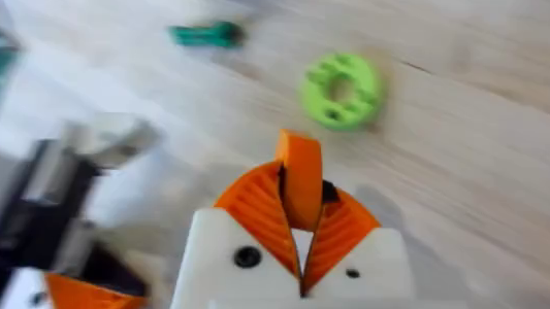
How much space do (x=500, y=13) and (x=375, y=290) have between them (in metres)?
0.389

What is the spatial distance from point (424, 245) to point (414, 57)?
0.206 meters

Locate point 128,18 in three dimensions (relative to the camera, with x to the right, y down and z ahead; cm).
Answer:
(-22.5, -21.1, 60.0)

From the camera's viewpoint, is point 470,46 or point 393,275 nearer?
point 393,275

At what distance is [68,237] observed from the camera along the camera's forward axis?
1.063 feet

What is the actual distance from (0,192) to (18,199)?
0.015m

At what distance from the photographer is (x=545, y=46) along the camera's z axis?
0.366 m

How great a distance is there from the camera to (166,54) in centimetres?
55.1

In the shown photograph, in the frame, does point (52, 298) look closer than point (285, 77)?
Yes

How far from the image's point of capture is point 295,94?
45.6 cm

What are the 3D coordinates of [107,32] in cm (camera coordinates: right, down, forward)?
(-26.0, -19.1, 61.0)

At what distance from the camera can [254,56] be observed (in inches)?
19.47

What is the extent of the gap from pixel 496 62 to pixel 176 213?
40.0cm

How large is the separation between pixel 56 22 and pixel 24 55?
0.264ft

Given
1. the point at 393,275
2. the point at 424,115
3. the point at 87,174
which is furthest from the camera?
the point at 424,115

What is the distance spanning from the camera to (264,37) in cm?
49.6

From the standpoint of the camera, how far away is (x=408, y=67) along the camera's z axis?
413mm

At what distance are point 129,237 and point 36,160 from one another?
0.206 m

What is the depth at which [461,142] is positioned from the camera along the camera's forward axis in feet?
1.213

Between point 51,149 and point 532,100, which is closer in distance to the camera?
point 51,149

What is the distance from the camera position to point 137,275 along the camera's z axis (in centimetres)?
46.9

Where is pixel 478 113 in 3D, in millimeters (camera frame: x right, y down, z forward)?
(206, -41, 372)

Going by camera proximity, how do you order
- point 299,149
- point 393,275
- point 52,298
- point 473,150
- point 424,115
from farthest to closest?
point 424,115, point 473,150, point 52,298, point 299,149, point 393,275
